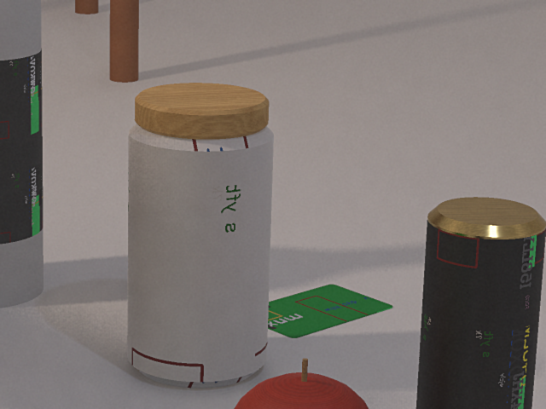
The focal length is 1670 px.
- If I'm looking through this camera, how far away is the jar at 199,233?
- 85.4 centimeters
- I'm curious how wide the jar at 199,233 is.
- 7.5 centimeters
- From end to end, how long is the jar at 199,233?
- 16.3 centimeters
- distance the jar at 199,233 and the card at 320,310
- 17.1 centimeters
